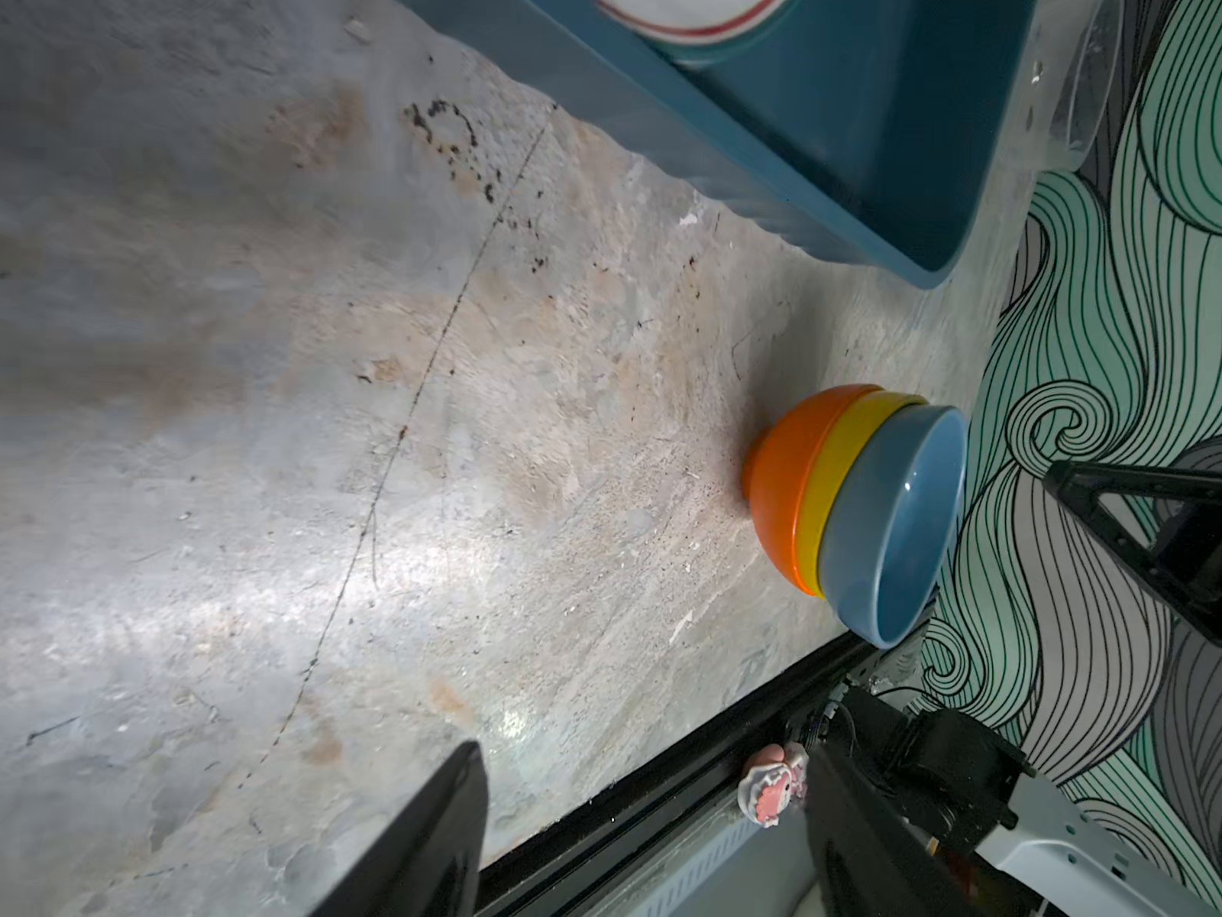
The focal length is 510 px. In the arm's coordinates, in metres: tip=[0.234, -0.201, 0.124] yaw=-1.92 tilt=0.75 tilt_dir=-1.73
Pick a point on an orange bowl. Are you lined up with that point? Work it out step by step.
Orange bowl: pixel (780, 460)
Spot straight below the gripper: (403, 541)
Offset right in the image ≈ 0.174 m
Offset up in the image ≈ -0.002 m
Image right, in the arm's axes = (cos(yaw), sin(yaw)) = (cos(-1.92), sin(-1.92)) = (-0.342, -0.940)
Image up, in the arm's axes = (-sin(yaw), cos(yaw)) = (0.940, -0.342)
Move = offset right × image right + offset up × image up = 0.174 × (-0.342, -0.940) + (-0.002) × (0.940, -0.342) = (-0.061, -0.163) m
Goal = tip + move = (0.234, -0.201) + (-0.061, -0.163) = (0.173, -0.364) m
Distance to move = √((-0.061)² + (-0.163)²) = 0.174 m
Lined up (within 0.02 m)? 0.174 ≥ 0.02, so no
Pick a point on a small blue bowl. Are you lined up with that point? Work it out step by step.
Small blue bowl: pixel (913, 450)
Spot straight below the gripper: (403, 541)
Offset right in the image ≈ 0.184 m
Offset up in the image ≈ 0.013 m
Image right, in the arm's axes = (cos(yaw), sin(yaw)) = (cos(-1.92), sin(-1.92)) = (-0.342, -0.940)
Image up, in the arm's axes = (-sin(yaw), cos(yaw)) = (0.940, -0.342)
Move = offset right × image right + offset up × image up = 0.184 × (-0.342, -0.940) + 0.013 × (0.940, -0.342) = (-0.051, -0.177) m
Goal = tip + move = (0.234, -0.201) + (-0.051, -0.177) = (0.183, -0.378) m
Distance to move = √((-0.051)² + (-0.177)²) = 0.184 m
Lined up (within 0.02 m)? 0.184 ≥ 0.02, so no
